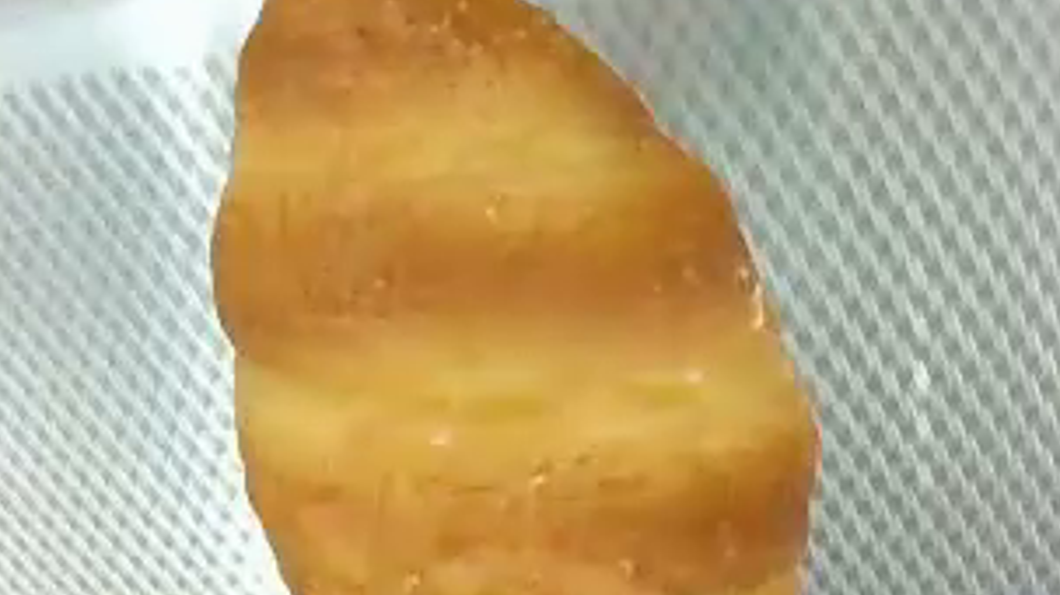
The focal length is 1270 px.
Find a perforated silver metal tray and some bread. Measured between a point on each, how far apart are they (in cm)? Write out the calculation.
Perforated silver metal tray: pixel (974, 71), depth ≈ 27.7 cm
Bread: pixel (530, 435), depth ≈ 9.4 cm
Difference across the image ≈ 11.0 cm
Depth difference = 27.7 - 9.4 = 18.3 cm
Straight-line distance = √(difference across the image² + depth difference²) = √(11.0² + 18.3²) = 21.4 cm
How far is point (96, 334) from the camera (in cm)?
31.8
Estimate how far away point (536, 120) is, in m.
0.10
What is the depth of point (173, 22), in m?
0.29
